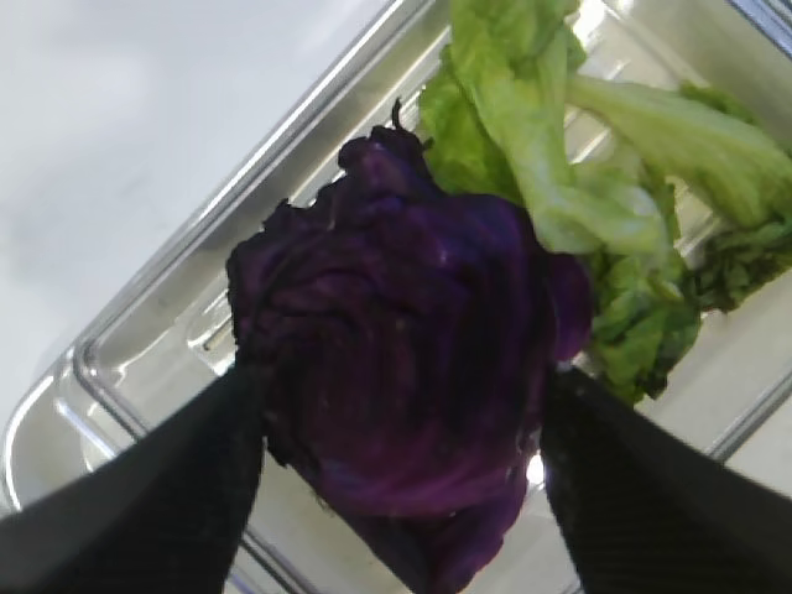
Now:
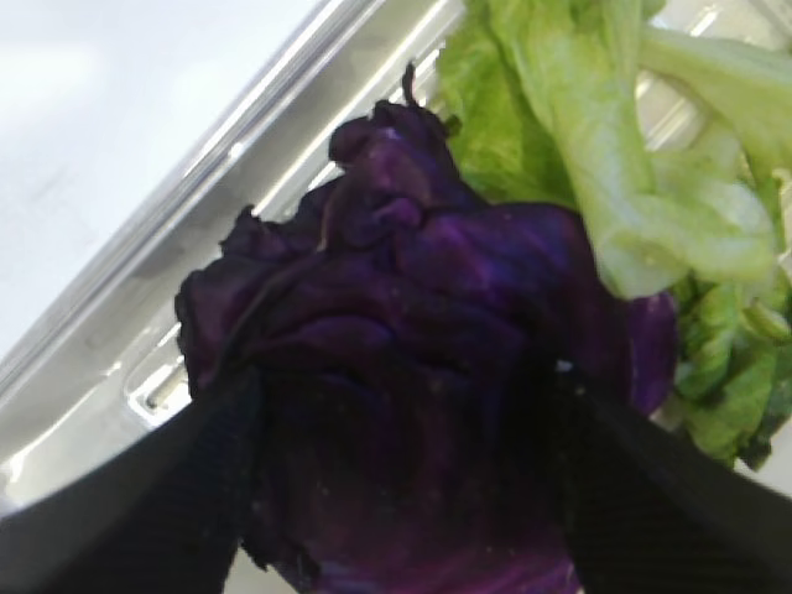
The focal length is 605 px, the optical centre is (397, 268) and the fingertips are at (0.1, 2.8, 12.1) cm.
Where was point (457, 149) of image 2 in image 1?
[431, 159]
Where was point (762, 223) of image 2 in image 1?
[654, 214]
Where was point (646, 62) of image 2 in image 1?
[572, 99]
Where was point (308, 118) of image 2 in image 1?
[328, 136]
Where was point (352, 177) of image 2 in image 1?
[352, 178]
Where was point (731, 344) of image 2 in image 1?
[632, 302]
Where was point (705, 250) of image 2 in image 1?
[610, 227]
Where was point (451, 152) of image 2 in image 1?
[425, 161]
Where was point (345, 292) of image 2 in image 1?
[346, 257]
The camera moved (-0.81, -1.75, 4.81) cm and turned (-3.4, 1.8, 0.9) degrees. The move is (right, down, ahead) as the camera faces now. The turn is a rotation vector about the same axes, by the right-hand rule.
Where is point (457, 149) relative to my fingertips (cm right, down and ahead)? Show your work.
In image 1: (431, 159)
Lens distortion: small
Without the rotation = (431, 159) rotated by (3.4, -1.8, -0.9) degrees = (410, 121)
Parallax in x = 410 − 457 = -47 px
Pixels from centre = 410 − 397 = 13 px
Depth = (focal length × move right − pixels from centre × move ahead) ÷ parallax = (605 × (-0.81) − 13 × 4.81) ÷ (-47) = (-490.05 − 62.53) ÷ (-47) = -552.58 ÷ (-47) = 11.8 cm
Right of the camera = (x − centre x) × depth ÷ focal length = (457 − 397) × 11.8 ÷ 605 = 1.2 cm
Down from the camera = (y − centre y) × depth ÷ focal length = (149 − 268) × 11.8 ÷ 605 = -2.3 cm
From the fingertips = (right, down, depth) − fingertips = (1.2, -2.3, 11.8) − (0.1, 2.8, 12.1) = (1.1, -5.1, -0.3) cm
Between the fingers? no
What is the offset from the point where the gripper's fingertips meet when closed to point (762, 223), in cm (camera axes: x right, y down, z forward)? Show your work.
In image 1: (654, 214)
Lens distortion: small
Without the rotation = (654, 214) rotated by (3.4, -1.8, -0.9) degrees = (632, 175)
Parallax in x = 632 − 762 = -130 px
Pixels from centre = 632 − 397 = 235 px
Depth = (focal length × move right − pixels from centre × move ahead) ÷ parallax = (605 × (-0.81) − 235 × 4.81) ÷ (-130) = (-490.05 − 1130.35) ÷ (-130) = -1620.4 ÷ (-130) = 12.5 cm
Right of the camera = (x − centre x) × depth ÷ focal length = (762 − 397) × 12.5 ÷ 605 = 7.5 cm
Down from the camera = (y − centre y) × depth ÷ focal length = (223 − 268) × 12.5 ÷ 605 = -0.9 cm
From the fingertips = (right, down, depth) − fingertips = (7.5, -0.9, 12.5) − (0.1, 2.8, 12.1) = (7.4, -3.7, 0.4) cm
Between the fingers? no
